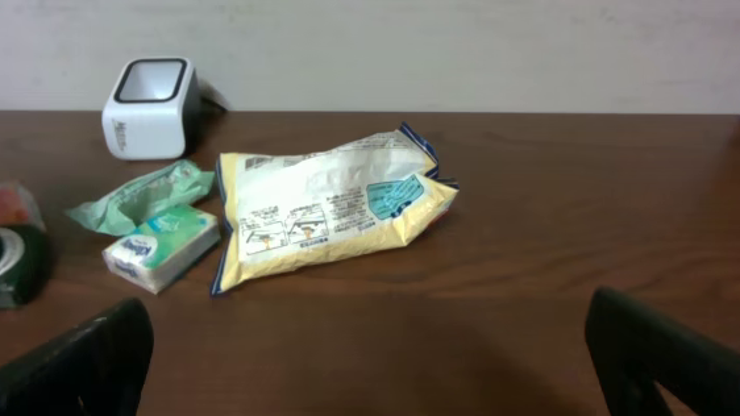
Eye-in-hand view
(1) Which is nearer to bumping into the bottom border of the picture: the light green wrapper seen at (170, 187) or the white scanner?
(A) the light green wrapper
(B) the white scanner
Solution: A
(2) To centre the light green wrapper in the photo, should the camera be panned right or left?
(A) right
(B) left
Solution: B
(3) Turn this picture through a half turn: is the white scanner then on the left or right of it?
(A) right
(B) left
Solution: A
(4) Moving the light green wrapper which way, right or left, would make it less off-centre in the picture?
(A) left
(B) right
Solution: B
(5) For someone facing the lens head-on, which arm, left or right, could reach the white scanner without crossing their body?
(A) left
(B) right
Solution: B
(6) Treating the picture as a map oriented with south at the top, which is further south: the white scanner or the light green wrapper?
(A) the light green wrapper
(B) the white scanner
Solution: B
